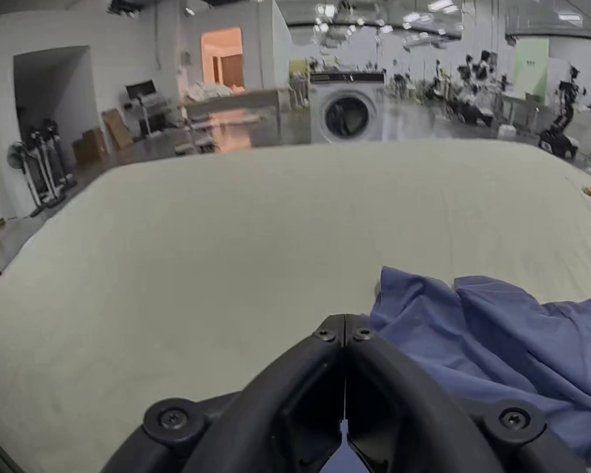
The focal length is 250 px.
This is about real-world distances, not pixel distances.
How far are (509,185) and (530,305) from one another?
487mm

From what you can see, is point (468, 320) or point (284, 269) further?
point (284, 269)

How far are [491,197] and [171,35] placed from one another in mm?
7070

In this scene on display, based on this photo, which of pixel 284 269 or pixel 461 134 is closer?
pixel 284 269

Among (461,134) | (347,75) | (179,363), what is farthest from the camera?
(461,134)

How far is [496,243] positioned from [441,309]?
23.9cm

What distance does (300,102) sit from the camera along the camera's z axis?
5722 millimetres

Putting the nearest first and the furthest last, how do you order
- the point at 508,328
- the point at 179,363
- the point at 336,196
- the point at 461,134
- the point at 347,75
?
the point at 508,328 → the point at 179,363 → the point at 336,196 → the point at 347,75 → the point at 461,134

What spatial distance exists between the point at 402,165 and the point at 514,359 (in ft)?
1.871

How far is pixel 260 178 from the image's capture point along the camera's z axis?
2.014ft

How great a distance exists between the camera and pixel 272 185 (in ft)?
1.881

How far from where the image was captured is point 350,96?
5.298 ft

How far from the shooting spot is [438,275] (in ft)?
0.958

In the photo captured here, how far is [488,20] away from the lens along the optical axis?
3221mm

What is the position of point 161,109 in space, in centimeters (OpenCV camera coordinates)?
(-343.9, -294.5, 503.4)

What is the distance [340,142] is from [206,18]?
6277 millimetres

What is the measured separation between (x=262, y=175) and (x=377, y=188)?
0.971 feet

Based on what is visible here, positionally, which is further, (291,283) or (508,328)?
(291,283)

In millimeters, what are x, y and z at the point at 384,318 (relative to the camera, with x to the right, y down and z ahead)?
(72, 71, 192)

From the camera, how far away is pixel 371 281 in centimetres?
30.7

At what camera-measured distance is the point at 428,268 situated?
305 mm

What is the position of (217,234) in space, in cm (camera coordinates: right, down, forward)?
(-13.9, -0.2, 43.0)

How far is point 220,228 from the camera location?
446 millimetres
